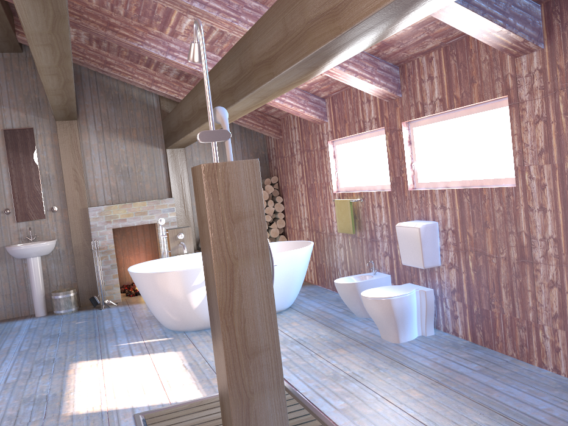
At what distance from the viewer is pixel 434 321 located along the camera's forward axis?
4.51 meters

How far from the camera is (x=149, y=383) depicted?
4.00 m

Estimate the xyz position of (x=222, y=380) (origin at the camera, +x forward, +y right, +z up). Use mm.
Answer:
(2453, -277, -757)

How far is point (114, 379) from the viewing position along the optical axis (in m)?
4.15

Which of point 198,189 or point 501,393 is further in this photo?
point 501,393

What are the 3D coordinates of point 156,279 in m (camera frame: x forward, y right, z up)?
(5.04, -1.18, -0.62)

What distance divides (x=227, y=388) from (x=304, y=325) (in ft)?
9.01

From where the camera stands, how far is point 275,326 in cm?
242

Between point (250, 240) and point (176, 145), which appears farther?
point (176, 145)

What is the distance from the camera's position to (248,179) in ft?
7.75

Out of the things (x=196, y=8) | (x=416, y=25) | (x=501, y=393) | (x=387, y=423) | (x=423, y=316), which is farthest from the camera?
(x=423, y=316)

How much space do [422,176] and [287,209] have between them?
3.19 m

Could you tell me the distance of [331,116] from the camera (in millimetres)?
5885

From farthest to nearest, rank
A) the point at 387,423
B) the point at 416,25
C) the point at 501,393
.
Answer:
the point at 416,25, the point at 501,393, the point at 387,423

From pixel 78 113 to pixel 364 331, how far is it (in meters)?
4.87

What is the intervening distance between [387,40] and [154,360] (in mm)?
3181

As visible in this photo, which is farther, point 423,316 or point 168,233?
point 168,233

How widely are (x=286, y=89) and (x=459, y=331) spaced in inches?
89.7

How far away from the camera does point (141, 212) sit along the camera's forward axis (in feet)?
24.0

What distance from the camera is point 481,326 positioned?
394 cm

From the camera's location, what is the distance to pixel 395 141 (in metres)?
4.72

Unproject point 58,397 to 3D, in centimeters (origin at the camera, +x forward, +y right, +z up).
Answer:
(392, -162, -133)

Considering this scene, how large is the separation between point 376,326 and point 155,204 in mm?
3825
